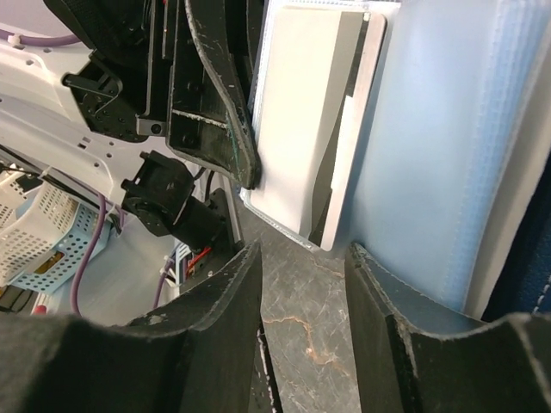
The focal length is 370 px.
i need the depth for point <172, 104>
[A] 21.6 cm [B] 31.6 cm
A
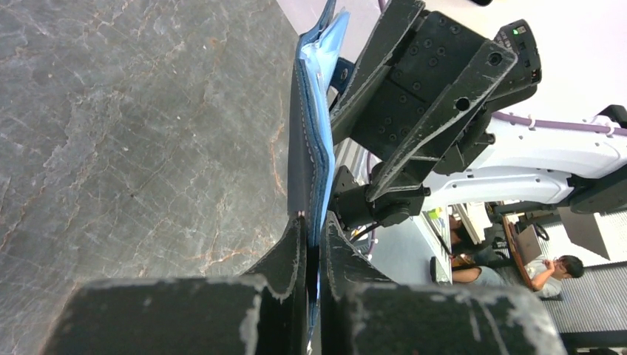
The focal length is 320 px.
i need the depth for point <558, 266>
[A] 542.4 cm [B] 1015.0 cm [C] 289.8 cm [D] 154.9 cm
C
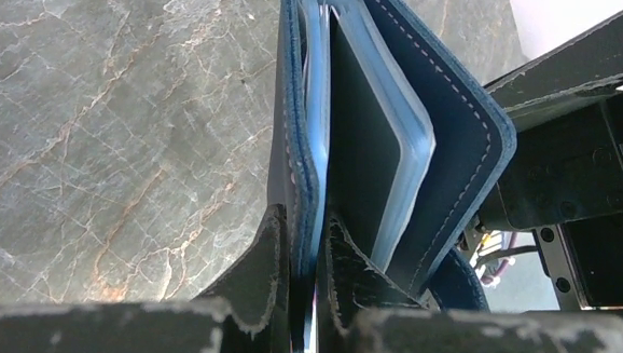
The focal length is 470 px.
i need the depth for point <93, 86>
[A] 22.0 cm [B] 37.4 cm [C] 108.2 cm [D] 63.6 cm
A
